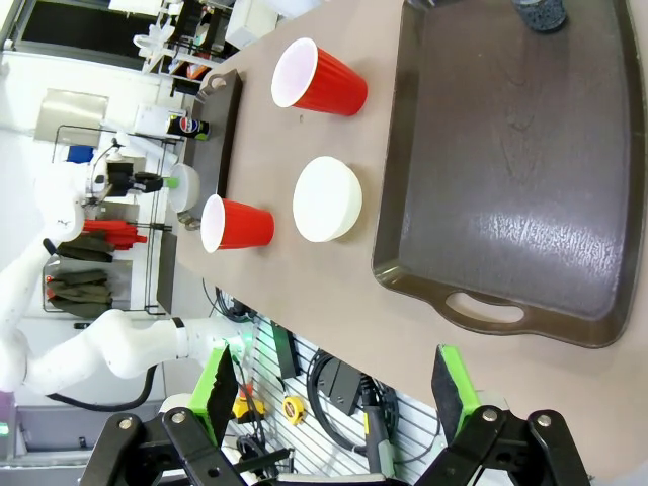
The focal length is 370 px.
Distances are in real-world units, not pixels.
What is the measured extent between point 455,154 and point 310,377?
549 millimetres

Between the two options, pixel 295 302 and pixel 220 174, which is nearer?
pixel 295 302

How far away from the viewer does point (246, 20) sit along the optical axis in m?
2.174

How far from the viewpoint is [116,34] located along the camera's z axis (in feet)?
9.651

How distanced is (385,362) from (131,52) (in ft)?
13.457

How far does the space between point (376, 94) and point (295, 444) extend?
782 mm

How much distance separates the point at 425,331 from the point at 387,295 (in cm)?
7.0

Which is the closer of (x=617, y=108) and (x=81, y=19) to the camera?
(x=617, y=108)

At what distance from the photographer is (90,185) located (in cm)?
67.6

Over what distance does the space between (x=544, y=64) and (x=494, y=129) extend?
89 mm

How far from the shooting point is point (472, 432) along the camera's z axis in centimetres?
8.4

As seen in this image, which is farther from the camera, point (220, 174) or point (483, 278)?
point (220, 174)

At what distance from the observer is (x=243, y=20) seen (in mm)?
2163

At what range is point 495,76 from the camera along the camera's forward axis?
0.331 m

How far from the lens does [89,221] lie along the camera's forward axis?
340.9 cm

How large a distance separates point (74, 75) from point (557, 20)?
4152 mm

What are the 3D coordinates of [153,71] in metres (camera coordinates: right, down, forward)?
(-1.614, -1.651, 2.838)

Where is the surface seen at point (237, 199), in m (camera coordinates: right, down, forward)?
(-0.194, -0.108, 0.759)

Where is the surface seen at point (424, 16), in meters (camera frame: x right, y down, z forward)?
(0.124, -0.303, 0.397)

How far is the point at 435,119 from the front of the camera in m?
0.391

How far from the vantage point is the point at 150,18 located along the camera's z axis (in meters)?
3.082

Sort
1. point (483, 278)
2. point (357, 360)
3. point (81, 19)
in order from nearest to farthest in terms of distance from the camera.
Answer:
point (483, 278), point (357, 360), point (81, 19)

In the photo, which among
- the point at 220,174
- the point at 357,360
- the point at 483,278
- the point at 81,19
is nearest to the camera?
the point at 483,278
